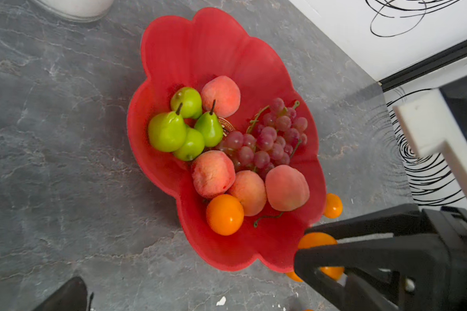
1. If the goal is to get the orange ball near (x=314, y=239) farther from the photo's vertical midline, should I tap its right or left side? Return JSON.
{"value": "left"}
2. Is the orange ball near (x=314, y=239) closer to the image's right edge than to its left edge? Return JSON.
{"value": "yes"}
